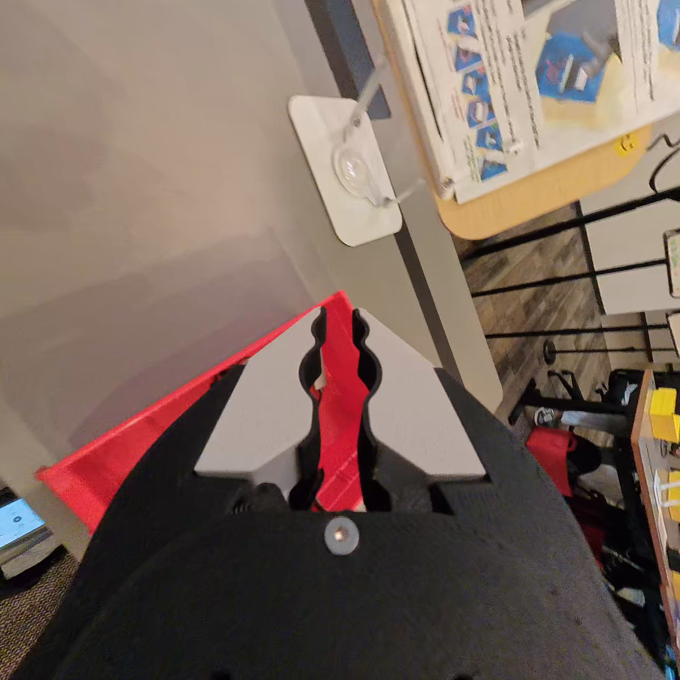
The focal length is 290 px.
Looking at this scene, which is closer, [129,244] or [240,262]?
[129,244]

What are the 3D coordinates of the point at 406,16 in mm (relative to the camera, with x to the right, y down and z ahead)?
(69, -340, 299)

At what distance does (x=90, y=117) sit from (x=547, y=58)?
47.3 cm

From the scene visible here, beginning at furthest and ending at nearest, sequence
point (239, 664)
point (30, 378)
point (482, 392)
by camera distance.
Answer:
point (482, 392) → point (30, 378) → point (239, 664)

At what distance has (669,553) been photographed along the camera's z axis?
6.121ft

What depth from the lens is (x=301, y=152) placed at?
0.424 m

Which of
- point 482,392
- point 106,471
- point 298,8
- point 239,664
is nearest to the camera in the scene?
point 239,664

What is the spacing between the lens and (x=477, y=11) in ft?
0.979

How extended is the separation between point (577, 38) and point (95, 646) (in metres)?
0.519

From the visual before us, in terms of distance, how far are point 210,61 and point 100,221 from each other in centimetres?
25.1

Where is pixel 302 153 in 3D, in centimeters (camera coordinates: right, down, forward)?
(-5.5, -27.8, 42.6)

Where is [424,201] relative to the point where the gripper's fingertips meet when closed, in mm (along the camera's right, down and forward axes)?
(175, -274, 444)

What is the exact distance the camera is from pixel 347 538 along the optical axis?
5.2cm

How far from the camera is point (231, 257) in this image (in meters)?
0.354

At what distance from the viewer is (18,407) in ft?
0.787

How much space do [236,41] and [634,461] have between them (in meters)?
2.605

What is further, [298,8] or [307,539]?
[298,8]

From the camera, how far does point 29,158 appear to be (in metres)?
0.253

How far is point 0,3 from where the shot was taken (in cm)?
24.9

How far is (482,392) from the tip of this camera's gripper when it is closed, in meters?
0.649

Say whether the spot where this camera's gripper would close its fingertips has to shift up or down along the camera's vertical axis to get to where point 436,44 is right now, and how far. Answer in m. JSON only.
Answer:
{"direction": "up", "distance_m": 0.301}

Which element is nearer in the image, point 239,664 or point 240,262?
point 239,664

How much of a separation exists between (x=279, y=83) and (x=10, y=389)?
0.483m

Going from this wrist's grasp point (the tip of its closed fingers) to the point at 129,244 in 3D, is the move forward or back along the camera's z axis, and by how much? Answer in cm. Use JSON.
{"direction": "forward", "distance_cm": 14.0}

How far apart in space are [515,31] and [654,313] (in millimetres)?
5223

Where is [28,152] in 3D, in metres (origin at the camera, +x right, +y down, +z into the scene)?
(-0.276, -0.167, 0.253)

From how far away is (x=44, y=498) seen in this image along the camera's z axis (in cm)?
24.5
